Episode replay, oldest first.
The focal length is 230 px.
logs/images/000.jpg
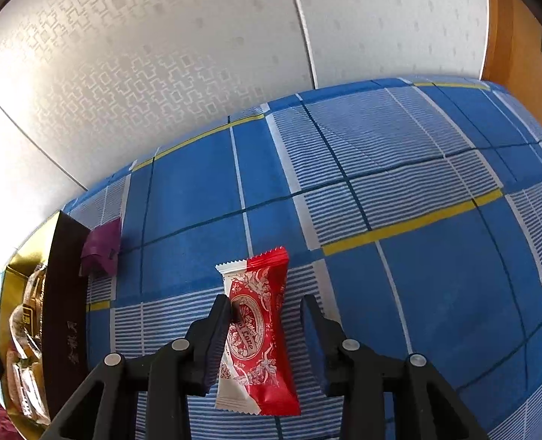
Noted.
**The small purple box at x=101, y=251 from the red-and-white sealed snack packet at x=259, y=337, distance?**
A straight line from the small purple box at x=101, y=251 to the red-and-white sealed snack packet at x=259, y=337 would be 0.150 m long.

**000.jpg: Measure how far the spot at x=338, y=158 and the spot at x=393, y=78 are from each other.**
A straight line from the spot at x=338, y=158 to the spot at x=393, y=78 would be 0.168 m long.

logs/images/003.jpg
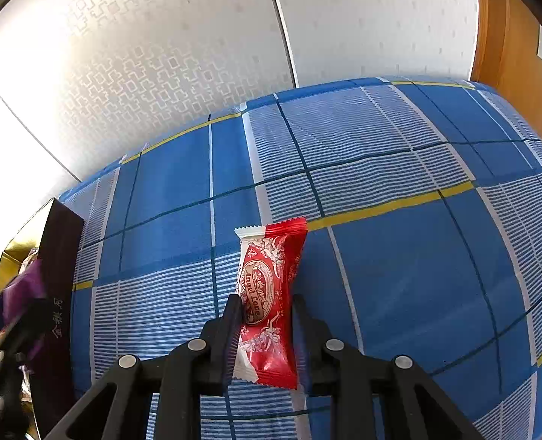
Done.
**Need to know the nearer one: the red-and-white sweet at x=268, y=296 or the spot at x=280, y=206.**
When the red-and-white sweet at x=268, y=296 and the spot at x=280, y=206 are compared by distance to the camera, the closer is the red-and-white sweet at x=268, y=296.

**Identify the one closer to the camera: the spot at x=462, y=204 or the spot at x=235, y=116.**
Measured from the camera, the closer of the spot at x=462, y=204 and the spot at x=235, y=116 is the spot at x=462, y=204.

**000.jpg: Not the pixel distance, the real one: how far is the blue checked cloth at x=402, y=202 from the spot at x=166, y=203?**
The distance from the blue checked cloth at x=402, y=202 to the spot at x=166, y=203 is 0.192 m.

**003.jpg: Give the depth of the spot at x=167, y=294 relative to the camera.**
The distance from the camera to the spot at x=167, y=294 is 0.145 m.

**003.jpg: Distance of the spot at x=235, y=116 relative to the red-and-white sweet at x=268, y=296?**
In the real scene, the red-and-white sweet at x=268, y=296 and the spot at x=235, y=116 are separated by 0.198 m, point to point.

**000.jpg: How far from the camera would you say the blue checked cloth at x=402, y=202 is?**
The distance from the camera to the blue checked cloth at x=402, y=202 comes out to 0.140 m.

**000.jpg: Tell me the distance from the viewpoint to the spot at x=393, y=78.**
The distance from the camera to the spot at x=393, y=78 is 0.215 m.

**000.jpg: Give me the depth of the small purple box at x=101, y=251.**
The small purple box at x=101, y=251 lies at roughly 0.155 m from the camera.

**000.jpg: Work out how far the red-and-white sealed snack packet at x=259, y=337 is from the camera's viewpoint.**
From where the picture was taken, the red-and-white sealed snack packet at x=259, y=337 is about 0.105 m away.

